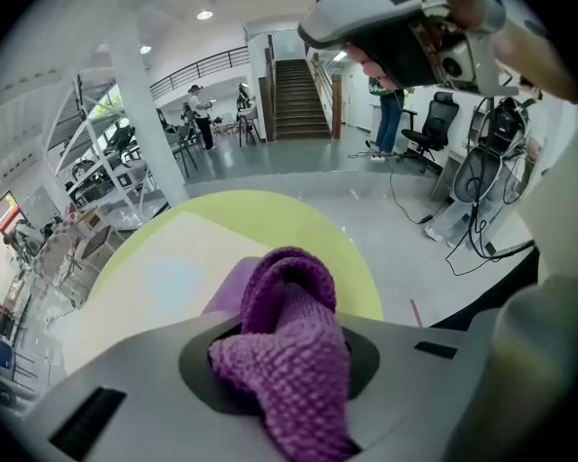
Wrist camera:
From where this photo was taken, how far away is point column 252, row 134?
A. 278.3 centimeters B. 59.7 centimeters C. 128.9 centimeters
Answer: A.
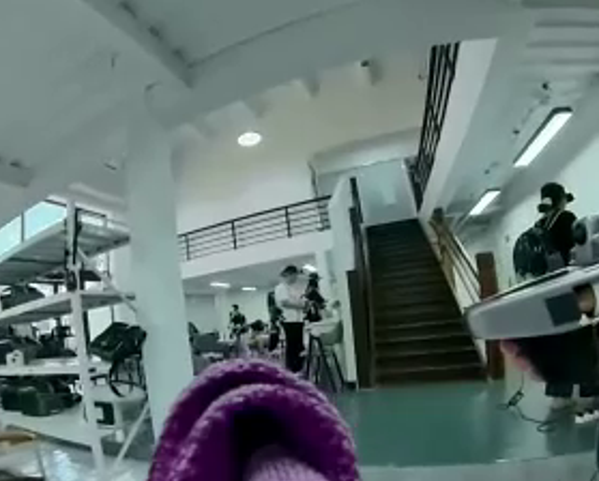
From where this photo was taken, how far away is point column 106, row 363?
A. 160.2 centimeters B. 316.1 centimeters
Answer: A.
